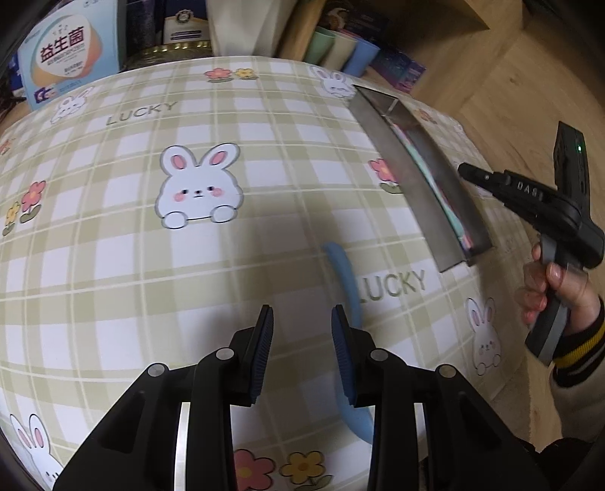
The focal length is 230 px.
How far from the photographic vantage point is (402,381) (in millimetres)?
60

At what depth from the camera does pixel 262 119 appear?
0.761ft

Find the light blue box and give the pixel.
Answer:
(71, 56)

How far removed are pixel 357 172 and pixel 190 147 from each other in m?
0.174

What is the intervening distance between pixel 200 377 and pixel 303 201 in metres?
0.163

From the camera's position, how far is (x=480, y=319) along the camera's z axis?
20.8 centimetres

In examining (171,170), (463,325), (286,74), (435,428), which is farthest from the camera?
(286,74)

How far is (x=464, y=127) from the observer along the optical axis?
51.2 centimetres

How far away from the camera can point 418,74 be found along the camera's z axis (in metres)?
0.468

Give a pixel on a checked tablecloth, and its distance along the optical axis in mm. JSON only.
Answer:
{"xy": [114, 264], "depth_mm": 127}

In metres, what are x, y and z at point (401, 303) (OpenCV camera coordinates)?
(0.086, 0.045, 0.183)

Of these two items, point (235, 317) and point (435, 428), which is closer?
point (435, 428)

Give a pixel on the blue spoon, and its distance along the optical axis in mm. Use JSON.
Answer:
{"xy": [346, 281], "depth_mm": 176}

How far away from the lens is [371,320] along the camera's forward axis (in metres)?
0.168

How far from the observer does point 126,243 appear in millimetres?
136

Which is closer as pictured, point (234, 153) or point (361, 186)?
point (234, 153)

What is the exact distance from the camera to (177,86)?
0.742 feet

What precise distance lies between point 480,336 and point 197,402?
286mm

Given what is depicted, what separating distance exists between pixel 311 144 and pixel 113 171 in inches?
8.11

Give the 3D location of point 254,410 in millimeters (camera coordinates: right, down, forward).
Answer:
(-29, 100, 119)
